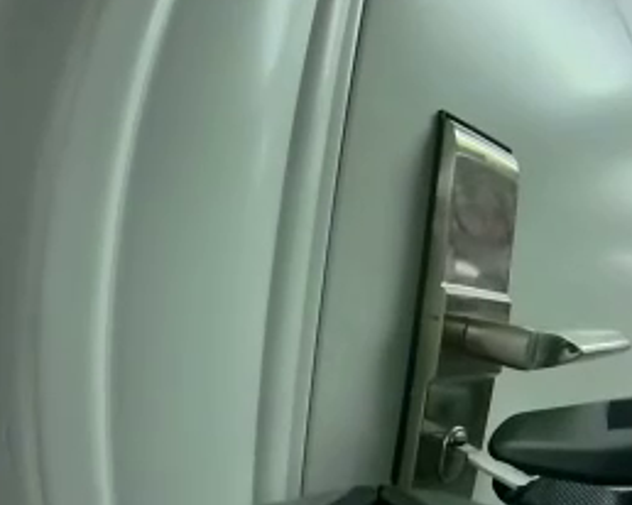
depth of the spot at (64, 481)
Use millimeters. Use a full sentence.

Measured from the camera, the spot at (64, 481) is 92 mm away.

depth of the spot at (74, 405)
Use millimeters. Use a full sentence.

Measured from the camera, the spot at (74, 405) is 95 mm away.

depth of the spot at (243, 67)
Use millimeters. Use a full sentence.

Measured from the camera, the spot at (243, 67) is 135 mm away.

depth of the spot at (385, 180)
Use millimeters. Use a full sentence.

Measured from the camera, the spot at (385, 180) is 186 mm away.

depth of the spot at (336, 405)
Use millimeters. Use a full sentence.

Measured from the camera, the spot at (336, 405) is 170 mm away.

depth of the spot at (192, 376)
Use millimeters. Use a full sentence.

Measured from the camera, the spot at (192, 376) is 124 mm away.

